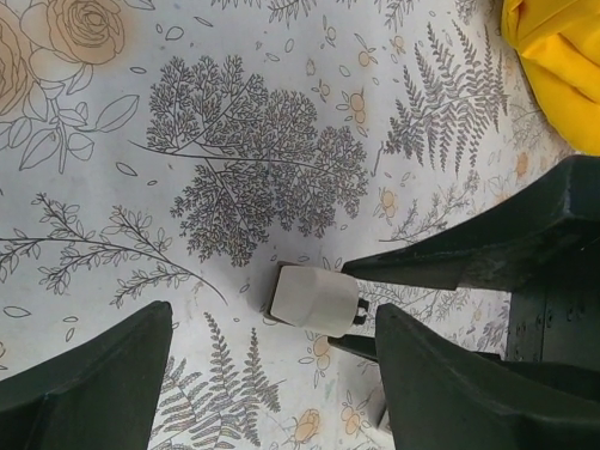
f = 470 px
<question>I need to know which is nearer the camera, the surface at (527,253) or the surface at (111,431). Reply in plain English.</question>
<answer>The surface at (111,431) is the nearer one.</answer>
<question>From this vantage point, how far off is the surface at (422,5)? Roughly is fine. Reply in plain English.</question>
<answer>Looks like 0.29 meters.</answer>
<question>How far is the surface at (224,107) from where the picture was taken? Roughly is fine. Reply in plain English.</question>
<answer>Looks like 0.20 meters.</answer>
<question>For the log: distance between the surface at (224,107) and the surface at (527,253)? Roughly is fine. Reply in plain English.</question>
<answer>Roughly 0.13 meters in a straight line.</answer>
<question>Which one's nearer, the surface at (301,359) or the surface at (72,352)? Reply in plain English.</question>
<answer>It looks like the surface at (72,352) is nearer.</answer>
<question>Give me the depth of the surface at (528,217). Roughly is fine. Reply in plain English.</question>
<answer>It's roughly 0.15 meters from the lens.</answer>
<question>Kindly provide the distance between the surface at (72,352) and the surface at (528,217). Roughly is fine. Reply in plain English.</question>
<answer>Around 0.14 meters.</answer>
<question>Calculate the distance from the surface at (111,431) to the surface at (301,359). Roughly is fine. Reply in plain English.</question>
<answer>I get 0.15 meters.</answer>
